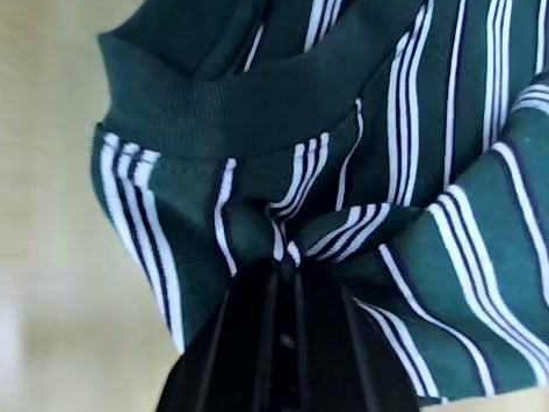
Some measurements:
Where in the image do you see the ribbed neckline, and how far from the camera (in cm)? [265, 107], 10.2 centimetres
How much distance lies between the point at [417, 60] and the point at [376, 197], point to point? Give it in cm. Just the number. 5.3
